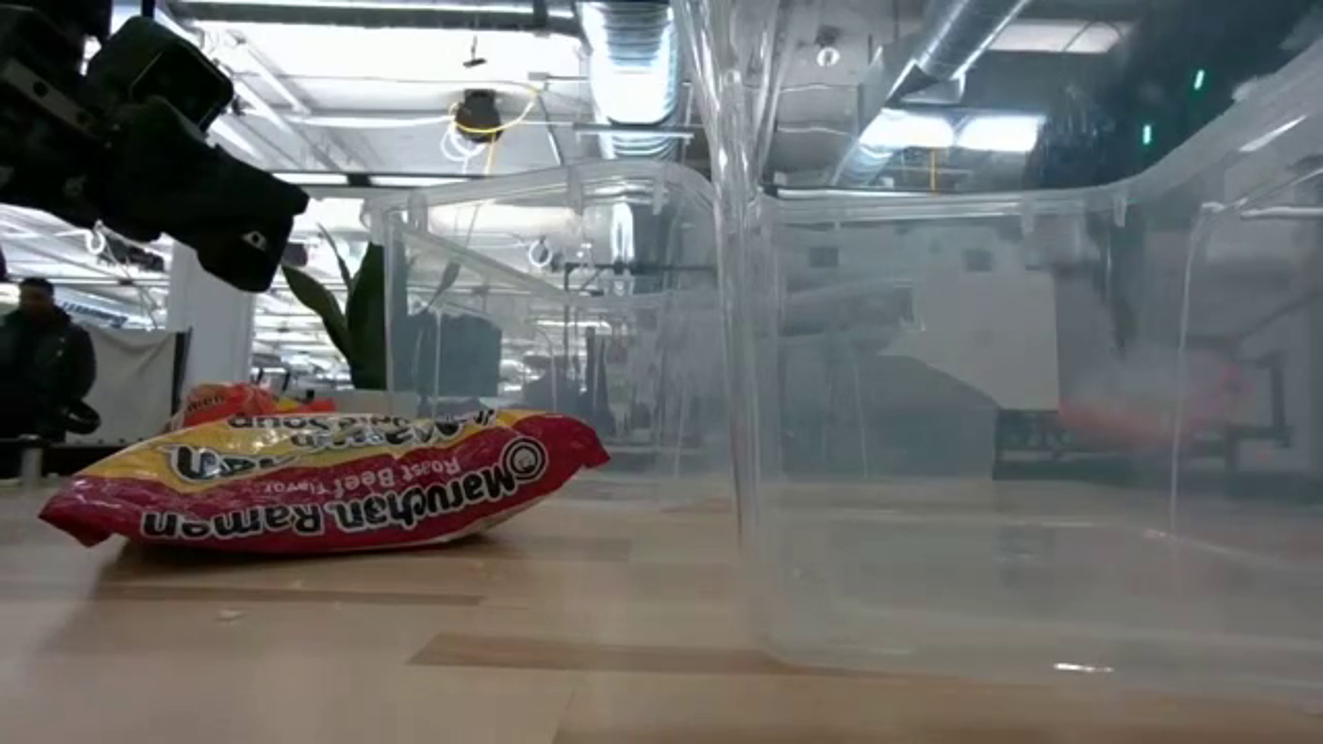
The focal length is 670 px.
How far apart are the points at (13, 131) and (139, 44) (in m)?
0.104
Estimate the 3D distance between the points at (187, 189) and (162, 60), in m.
0.085
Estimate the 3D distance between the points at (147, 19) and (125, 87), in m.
0.044
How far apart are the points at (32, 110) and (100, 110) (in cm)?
4.6
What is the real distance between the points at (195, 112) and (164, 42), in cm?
4.2
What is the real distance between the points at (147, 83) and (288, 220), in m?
0.106
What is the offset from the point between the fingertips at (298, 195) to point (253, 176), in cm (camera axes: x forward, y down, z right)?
-0.6, -0.8, -2.0
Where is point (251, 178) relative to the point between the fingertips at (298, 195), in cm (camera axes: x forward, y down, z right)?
-0.7, -0.7, -2.0
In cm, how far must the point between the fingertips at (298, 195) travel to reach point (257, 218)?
2.6
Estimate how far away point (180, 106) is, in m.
0.379
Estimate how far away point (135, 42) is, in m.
0.354
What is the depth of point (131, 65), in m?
0.350
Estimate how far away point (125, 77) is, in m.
0.348
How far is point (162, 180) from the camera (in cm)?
33.7
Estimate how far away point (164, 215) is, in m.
0.339
